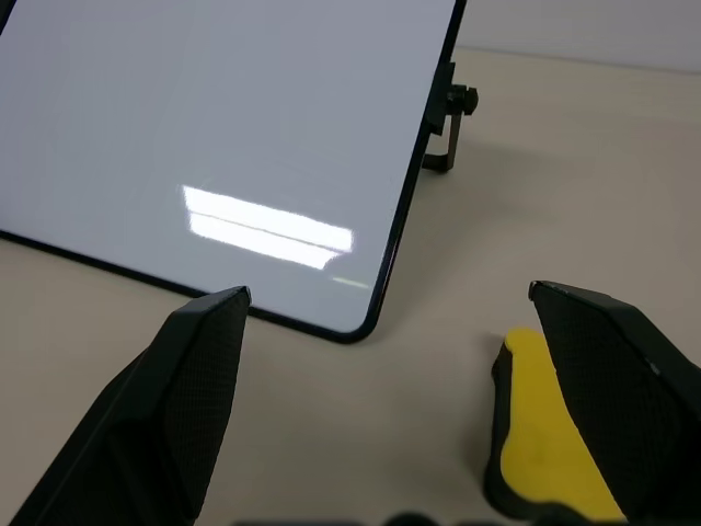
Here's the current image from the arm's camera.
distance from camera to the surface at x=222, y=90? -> Approx. 21.6 cm.
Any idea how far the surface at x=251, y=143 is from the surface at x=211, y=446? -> Approx. 16.3 cm.
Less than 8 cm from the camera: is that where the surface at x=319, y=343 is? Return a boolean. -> False
